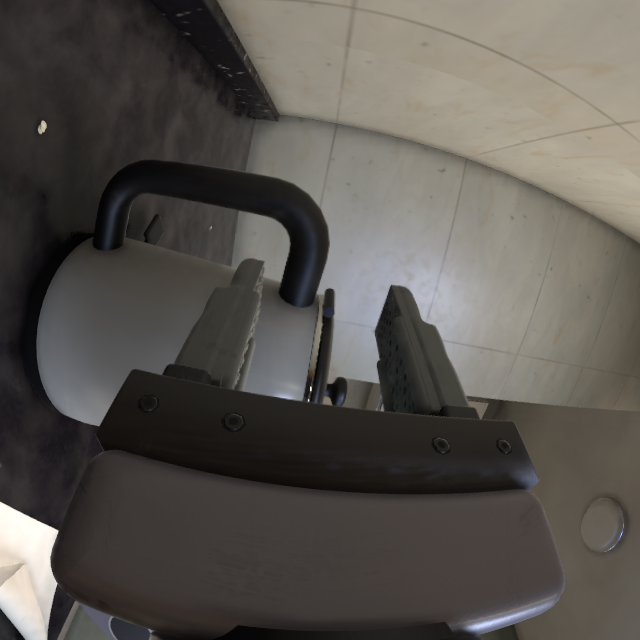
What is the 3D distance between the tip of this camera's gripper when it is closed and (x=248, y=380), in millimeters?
65

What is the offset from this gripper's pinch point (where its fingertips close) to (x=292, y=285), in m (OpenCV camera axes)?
(-0.018, -0.010, 0.043)

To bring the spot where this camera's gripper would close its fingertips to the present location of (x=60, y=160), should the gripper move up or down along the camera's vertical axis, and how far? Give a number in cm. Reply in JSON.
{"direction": "up", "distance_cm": 9.8}

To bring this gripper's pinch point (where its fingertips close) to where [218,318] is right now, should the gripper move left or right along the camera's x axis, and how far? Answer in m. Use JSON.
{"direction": "left", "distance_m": 0.033}

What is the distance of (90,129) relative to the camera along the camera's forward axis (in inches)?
6.85

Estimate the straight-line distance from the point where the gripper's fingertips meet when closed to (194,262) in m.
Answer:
0.107

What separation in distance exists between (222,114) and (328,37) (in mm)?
235

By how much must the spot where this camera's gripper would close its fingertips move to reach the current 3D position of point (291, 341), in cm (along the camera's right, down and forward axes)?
(-1.8, 2.2, 3.4)

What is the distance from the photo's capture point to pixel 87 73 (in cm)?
14.3

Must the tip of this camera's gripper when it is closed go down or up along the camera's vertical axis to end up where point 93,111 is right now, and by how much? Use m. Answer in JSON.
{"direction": "up", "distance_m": 0.144}

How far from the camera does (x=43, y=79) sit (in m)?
0.109

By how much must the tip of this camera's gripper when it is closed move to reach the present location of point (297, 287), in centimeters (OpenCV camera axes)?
(-1.5, -0.9, 4.2)

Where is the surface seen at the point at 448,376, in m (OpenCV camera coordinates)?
(0.041, 0.018, 0.099)

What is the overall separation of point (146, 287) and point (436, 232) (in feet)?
2.142

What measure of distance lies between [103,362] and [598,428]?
80.71 inches

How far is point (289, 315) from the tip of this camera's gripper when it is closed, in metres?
0.047

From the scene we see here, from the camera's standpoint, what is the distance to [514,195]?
65.1 cm

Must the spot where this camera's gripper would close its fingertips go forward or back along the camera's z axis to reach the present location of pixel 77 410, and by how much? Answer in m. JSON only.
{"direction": "forward", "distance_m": 0.024}

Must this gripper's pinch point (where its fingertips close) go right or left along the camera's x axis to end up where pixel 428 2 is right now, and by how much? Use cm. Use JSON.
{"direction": "right", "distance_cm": 8.2}

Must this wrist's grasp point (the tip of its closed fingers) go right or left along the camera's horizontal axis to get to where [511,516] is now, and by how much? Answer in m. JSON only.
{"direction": "right", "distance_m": 0.036}
